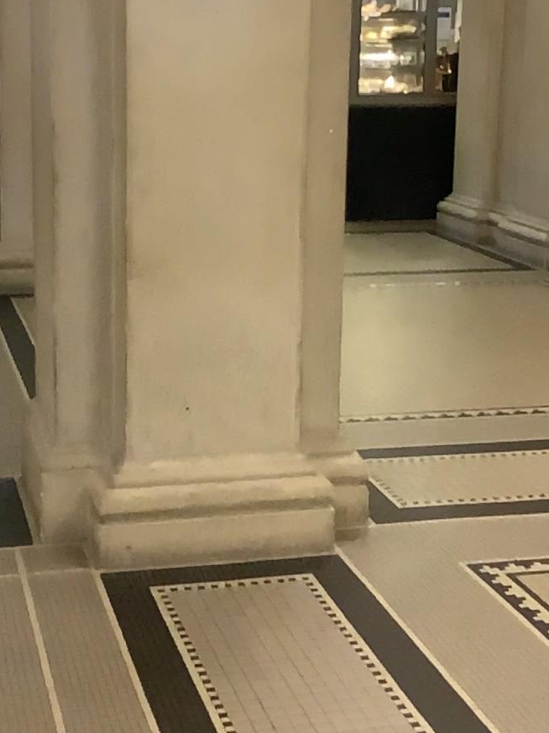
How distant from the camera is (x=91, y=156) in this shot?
12.2 feet

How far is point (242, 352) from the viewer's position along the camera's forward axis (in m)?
3.93

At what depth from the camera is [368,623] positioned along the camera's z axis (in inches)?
140

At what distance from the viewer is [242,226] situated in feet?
12.5

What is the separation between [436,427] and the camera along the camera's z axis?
499 centimetres

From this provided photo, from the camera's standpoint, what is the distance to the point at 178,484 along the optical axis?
393 cm

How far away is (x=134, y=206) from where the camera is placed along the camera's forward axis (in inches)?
146

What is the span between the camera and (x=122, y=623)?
11.6 ft

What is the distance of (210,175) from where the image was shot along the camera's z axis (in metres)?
3.74
